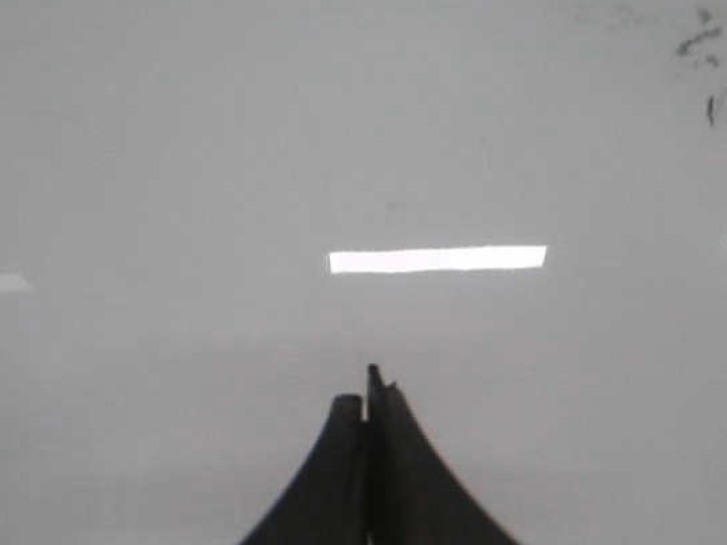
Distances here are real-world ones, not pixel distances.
- Distance from pixel (28,479) to pixel (490,448)?
- 0.228m
- For this image, determine the depth of pixel (508,189).
- 0.332m
- How far is pixel (490,448) from where the picture was taken?
- 0.324m
- What's the depth of pixel (256,424) in this frame?
- 0.329m
- From the camera, how far is pixel (416,382)?
- 0.327m
- How long would a straight line from pixel (256,424) to pixel (261,166) be?
- 0.129m
- How far does pixel (28,479) lie from the point of view of this shot?
- 0.332m
